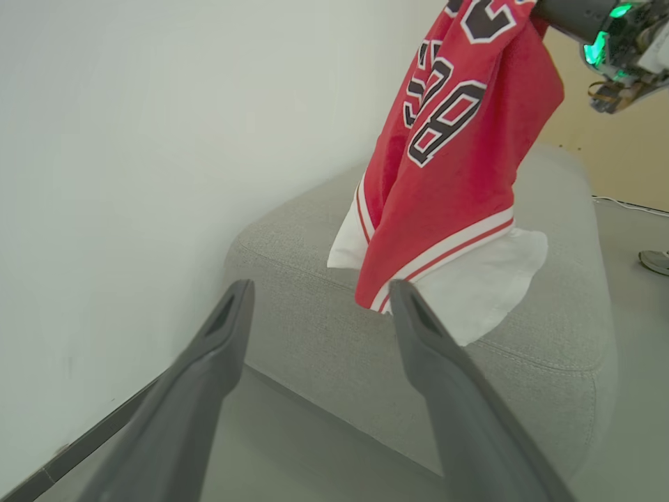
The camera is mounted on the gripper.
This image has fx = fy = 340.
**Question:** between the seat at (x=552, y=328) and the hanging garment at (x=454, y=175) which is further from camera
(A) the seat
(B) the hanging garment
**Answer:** A

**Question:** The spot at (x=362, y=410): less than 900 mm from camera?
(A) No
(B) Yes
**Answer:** B

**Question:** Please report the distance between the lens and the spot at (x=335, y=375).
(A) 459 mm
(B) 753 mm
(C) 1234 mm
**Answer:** A

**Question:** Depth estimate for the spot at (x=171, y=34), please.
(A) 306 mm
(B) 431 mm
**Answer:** B

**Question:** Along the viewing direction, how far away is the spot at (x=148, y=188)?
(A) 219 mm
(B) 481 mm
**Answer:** B

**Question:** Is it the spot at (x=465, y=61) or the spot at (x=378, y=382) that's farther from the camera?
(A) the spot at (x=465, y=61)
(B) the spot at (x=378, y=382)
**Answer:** B

